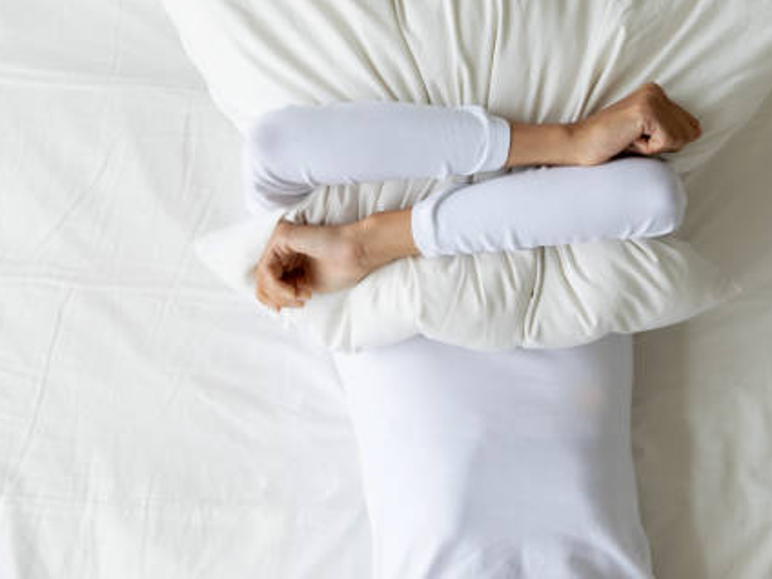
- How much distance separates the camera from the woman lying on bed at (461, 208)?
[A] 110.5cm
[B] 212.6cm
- [A]
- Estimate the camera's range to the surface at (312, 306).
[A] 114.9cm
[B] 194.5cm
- [A]
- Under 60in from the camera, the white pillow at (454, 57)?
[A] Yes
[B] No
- [A]
